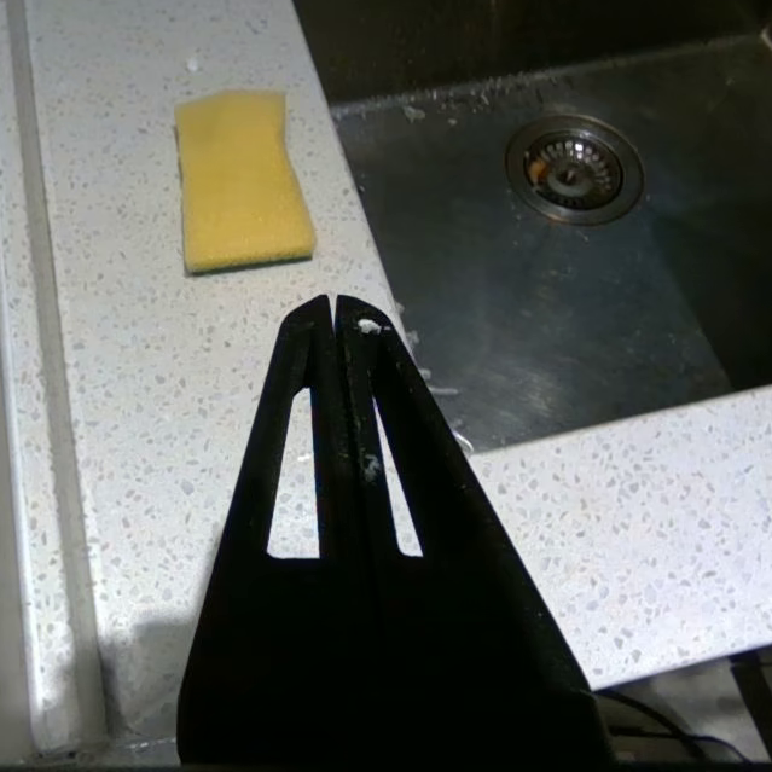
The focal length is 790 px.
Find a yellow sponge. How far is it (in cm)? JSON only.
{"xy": [247, 212], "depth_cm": 35.2}
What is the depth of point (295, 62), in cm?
41.1
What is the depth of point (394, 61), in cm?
68.2
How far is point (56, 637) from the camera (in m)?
0.273
